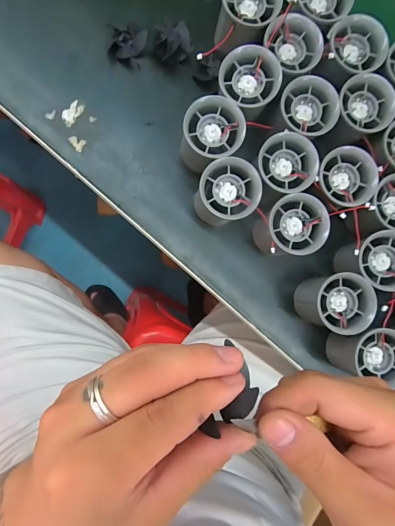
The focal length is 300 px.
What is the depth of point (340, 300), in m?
0.277
